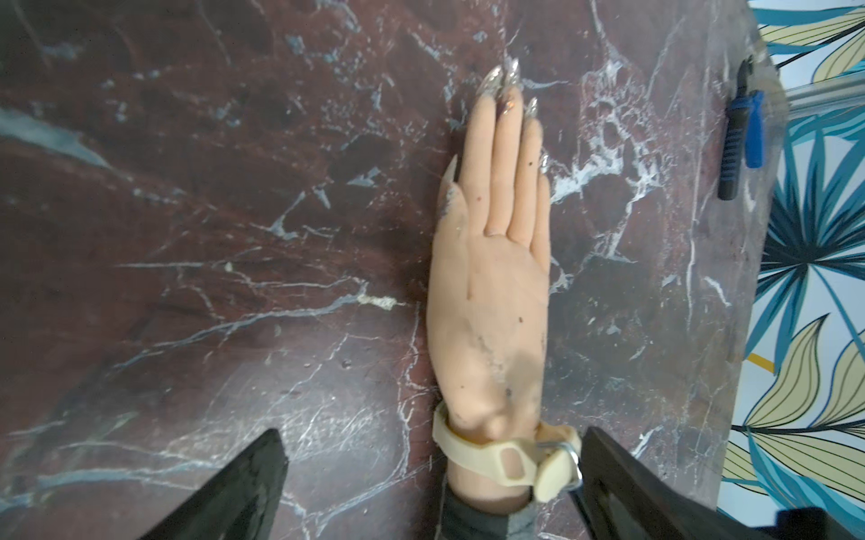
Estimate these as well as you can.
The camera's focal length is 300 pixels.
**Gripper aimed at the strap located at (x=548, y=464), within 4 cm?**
Nope

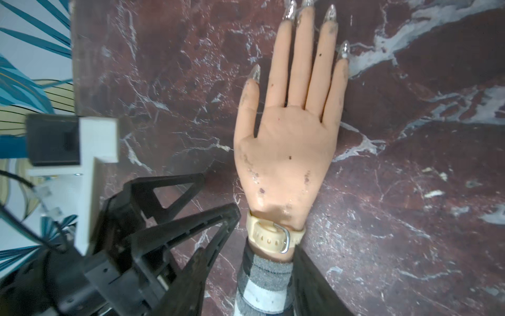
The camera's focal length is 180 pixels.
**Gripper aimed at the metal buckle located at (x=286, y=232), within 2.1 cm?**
Nope

